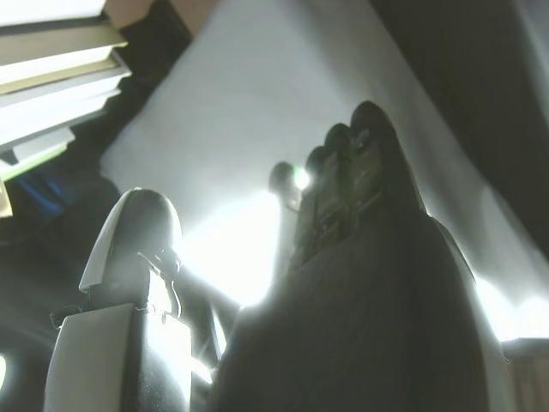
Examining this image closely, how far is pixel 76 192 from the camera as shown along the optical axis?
516mm

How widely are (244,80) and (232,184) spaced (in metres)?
0.14

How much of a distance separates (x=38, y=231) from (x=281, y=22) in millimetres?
583

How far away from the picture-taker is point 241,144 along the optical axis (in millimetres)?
363

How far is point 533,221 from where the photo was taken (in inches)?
16.75

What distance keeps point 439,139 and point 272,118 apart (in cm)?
22.1

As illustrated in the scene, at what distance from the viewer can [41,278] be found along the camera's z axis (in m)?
0.57

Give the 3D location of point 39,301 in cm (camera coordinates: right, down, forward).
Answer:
(-53.2, 17.3, 57.9)

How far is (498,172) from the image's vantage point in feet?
1.33

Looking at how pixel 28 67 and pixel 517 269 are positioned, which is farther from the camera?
pixel 517 269

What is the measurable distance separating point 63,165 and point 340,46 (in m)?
0.49

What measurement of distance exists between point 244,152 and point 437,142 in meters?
0.25

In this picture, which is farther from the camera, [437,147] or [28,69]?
[437,147]

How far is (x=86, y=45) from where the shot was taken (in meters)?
0.21

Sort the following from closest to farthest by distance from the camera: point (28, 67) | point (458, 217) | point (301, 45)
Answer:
point (28, 67) → point (301, 45) → point (458, 217)

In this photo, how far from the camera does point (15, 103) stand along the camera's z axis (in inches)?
7.29

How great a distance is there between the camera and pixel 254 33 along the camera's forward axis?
0.29 metres

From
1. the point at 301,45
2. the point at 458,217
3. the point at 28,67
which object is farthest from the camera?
the point at 458,217

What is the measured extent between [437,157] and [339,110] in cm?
15.8

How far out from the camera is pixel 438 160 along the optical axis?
0.37 m

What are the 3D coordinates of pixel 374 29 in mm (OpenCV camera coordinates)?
(89, -210, 311)

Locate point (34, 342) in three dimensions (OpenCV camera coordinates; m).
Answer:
(-0.543, 0.260, 0.577)

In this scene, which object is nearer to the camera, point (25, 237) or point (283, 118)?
point (283, 118)
